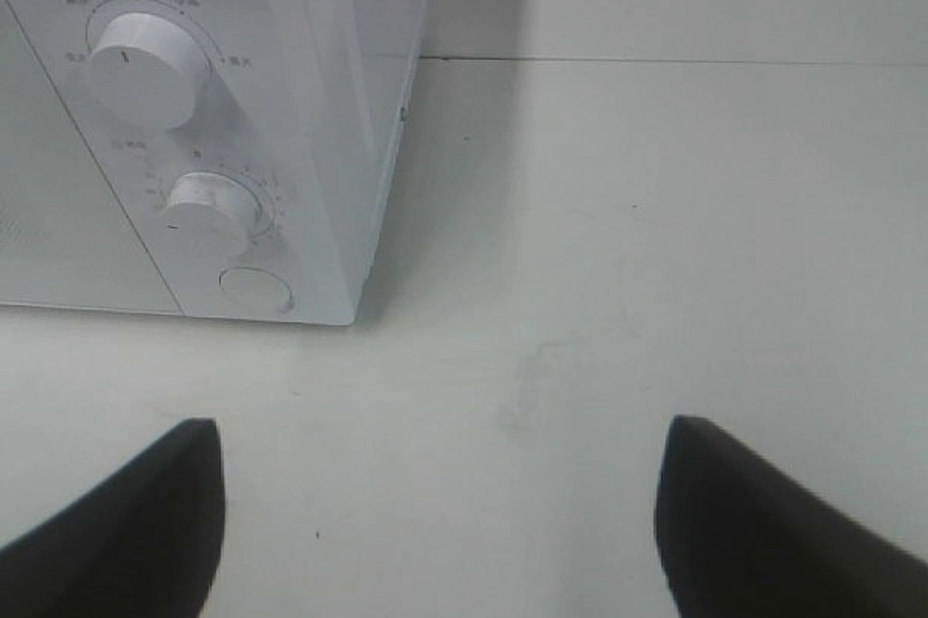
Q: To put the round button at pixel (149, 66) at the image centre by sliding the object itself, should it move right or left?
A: right
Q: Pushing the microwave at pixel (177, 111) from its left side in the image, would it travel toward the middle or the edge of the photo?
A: the middle
